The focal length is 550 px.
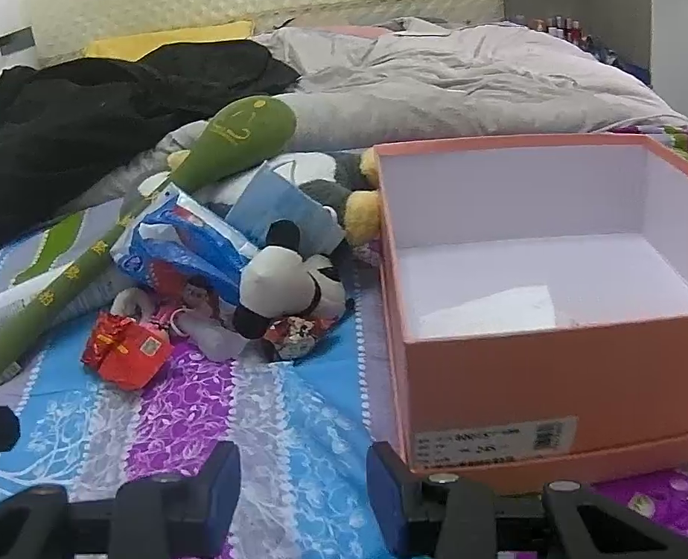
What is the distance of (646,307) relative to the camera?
45.7 centimetres

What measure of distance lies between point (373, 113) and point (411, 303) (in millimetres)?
396

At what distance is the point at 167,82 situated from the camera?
0.838 metres

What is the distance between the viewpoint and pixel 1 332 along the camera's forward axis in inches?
18.33

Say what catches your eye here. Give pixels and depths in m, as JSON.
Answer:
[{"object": "red foil packet", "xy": [127, 347], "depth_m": 0.444}, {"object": "black garment", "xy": [99, 131], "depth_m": 0.731}, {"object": "open orange box", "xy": [590, 375], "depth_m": 0.264}, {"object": "black-and-white plush toy", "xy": [284, 278], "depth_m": 0.439}, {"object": "long green plush stick", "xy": [115, 234], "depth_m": 0.519}, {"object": "blue plastic bag", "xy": [182, 242], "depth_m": 0.479}]

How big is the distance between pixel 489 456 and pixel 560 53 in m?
1.265

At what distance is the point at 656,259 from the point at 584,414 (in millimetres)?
337

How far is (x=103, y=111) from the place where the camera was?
73.2 cm

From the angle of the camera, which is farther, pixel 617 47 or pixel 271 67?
pixel 617 47

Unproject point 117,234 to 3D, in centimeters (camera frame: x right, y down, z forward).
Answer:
(-22.4, -4.8, 51.7)

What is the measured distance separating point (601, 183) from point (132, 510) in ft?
1.941

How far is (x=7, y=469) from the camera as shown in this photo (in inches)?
13.72

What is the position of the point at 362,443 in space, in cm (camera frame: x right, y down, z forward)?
(1.3, 10.3, 33.7)

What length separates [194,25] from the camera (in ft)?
6.127

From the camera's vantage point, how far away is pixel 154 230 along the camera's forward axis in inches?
18.68

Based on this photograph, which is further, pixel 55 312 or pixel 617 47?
pixel 617 47

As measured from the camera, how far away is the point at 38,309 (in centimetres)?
47.9

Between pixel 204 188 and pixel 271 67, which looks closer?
pixel 204 188
